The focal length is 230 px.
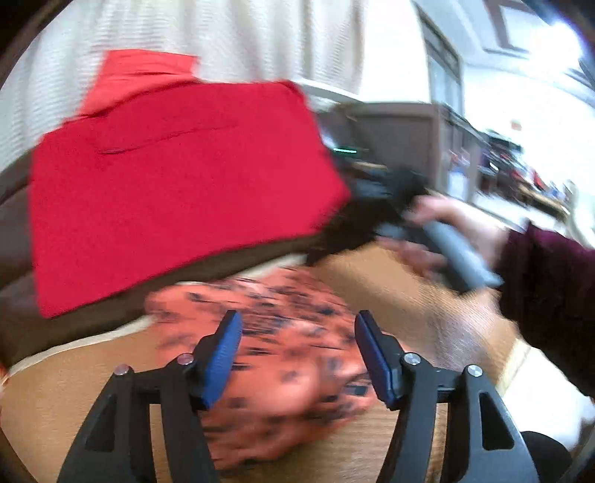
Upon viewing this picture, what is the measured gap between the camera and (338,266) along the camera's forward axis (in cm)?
48.9

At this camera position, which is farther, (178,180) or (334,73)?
(334,73)

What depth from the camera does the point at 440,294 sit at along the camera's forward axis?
383mm

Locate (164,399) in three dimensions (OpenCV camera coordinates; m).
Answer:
(-0.040, 0.045, 0.051)

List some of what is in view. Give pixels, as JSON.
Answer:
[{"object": "dark red sleeve", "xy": [550, 297]}]

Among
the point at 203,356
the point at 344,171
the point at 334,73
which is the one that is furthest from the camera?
the point at 334,73

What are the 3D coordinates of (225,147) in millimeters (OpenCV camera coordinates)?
(-166, -256, 490)

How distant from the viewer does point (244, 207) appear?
0.520 metres

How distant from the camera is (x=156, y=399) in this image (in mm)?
58

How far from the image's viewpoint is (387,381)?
0.066m

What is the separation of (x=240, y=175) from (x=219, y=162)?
0.198 feet

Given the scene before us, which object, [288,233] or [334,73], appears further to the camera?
[334,73]

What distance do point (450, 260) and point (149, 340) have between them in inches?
17.03

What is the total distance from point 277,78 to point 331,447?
118.9 cm

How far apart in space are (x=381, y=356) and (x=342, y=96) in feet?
2.782

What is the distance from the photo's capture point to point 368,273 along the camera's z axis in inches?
18.14

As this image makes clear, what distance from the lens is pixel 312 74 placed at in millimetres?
869

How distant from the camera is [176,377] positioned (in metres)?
0.062
